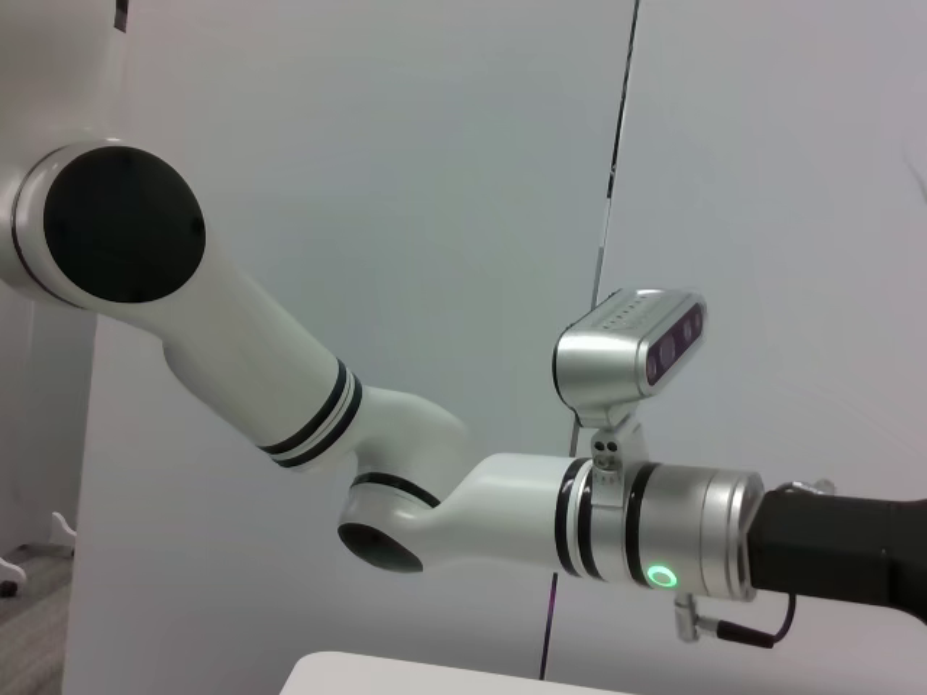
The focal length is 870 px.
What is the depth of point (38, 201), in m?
0.323
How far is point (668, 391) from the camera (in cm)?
69.8
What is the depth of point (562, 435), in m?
0.708
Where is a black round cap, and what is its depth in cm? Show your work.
Position in the image: (120, 223)
Opposite edges: (44, 225), (203, 225)
Size in the image = 203 - 44 = 159 px
Physical size: about 5.8 cm
Distance from the camera = focal length * physical size / size in the image = 870 * 5.8 / 159 = 31.7 cm
